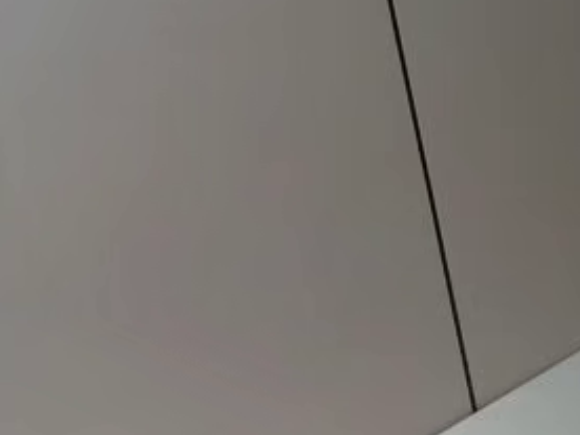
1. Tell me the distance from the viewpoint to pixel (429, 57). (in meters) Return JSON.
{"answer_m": 0.564}
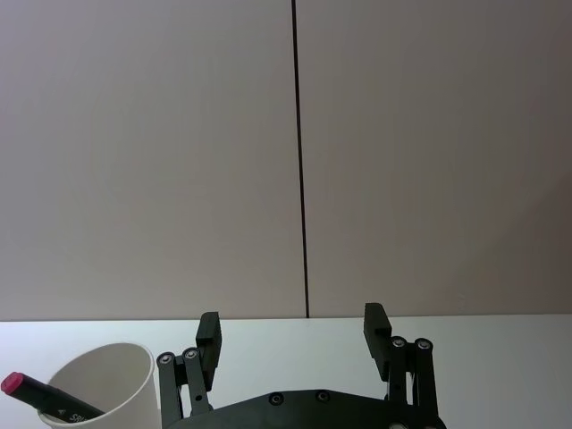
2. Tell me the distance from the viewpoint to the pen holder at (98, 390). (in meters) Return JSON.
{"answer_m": 0.328}
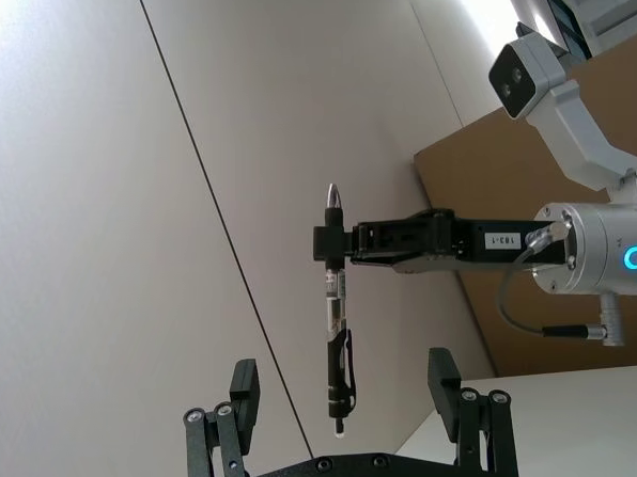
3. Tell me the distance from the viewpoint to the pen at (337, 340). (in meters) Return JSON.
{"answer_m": 0.252}
